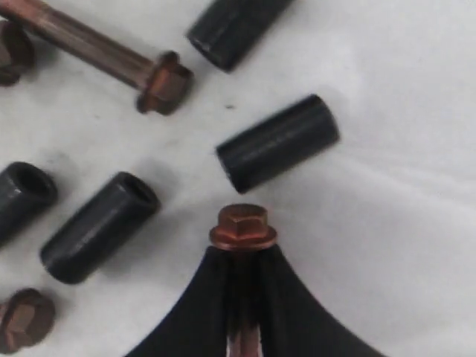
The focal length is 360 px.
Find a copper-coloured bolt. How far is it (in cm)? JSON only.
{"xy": [242, 230], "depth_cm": 10.0}
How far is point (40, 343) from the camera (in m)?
0.12
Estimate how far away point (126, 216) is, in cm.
10.9
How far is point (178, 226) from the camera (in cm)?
11.8
